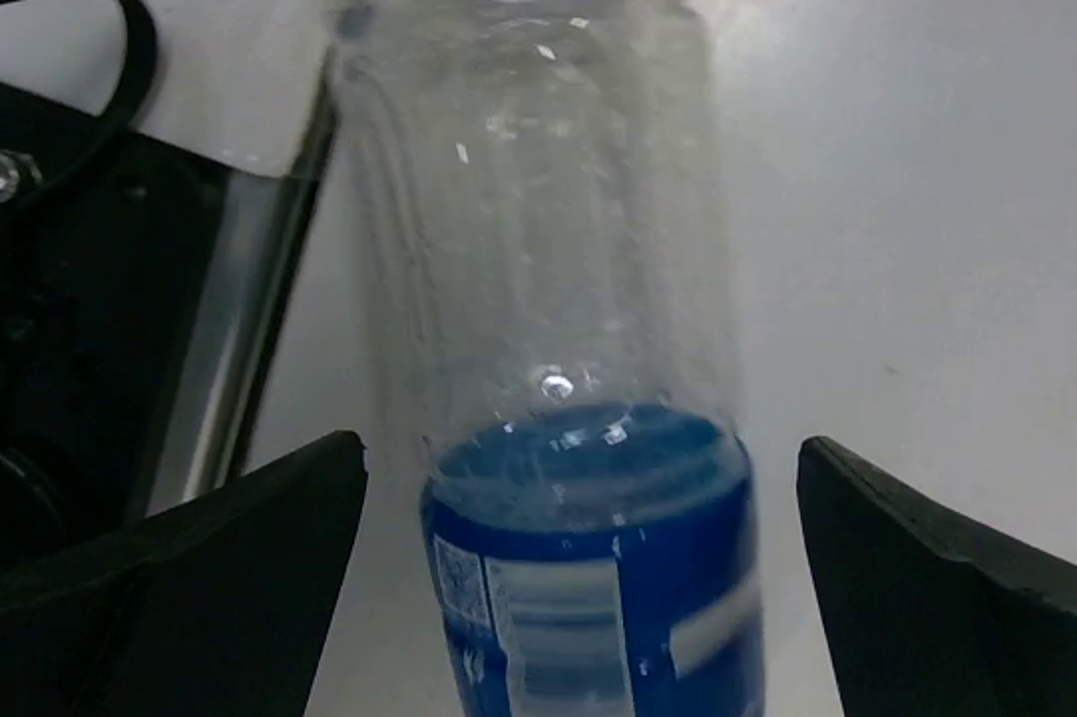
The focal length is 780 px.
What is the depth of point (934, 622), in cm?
8.5
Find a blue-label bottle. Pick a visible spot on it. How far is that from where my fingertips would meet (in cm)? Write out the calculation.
Where the fingertips would meet: at (576, 451), depth ≈ 14.9 cm
Blue-label bottle: at (586, 478), depth ≈ 12.6 cm
Ahead = object depth - fingertip depth = 12.6 - 14.9 = -2.3 cm
Right of the fingertips ≈ 0.3 cm
Down from the fingertips ≈ 0.1 cm
Distance = √(ahead² + right² + down²) = √((-2.3)² + 0.3² + 0.1²) = 2.3 cm
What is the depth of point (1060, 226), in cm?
17.9
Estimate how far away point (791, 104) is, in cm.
16.9
